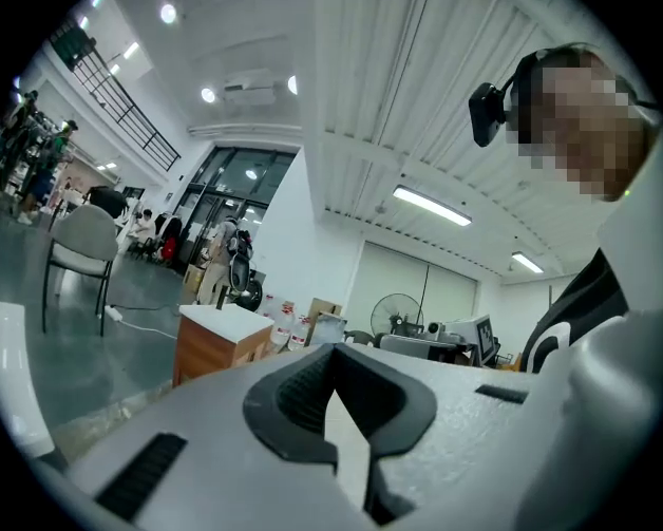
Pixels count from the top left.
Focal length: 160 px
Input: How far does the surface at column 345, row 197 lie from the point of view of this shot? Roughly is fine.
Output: 9 feet
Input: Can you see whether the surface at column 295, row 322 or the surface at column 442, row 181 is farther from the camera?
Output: the surface at column 295, row 322
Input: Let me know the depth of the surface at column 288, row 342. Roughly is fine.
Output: 8 feet
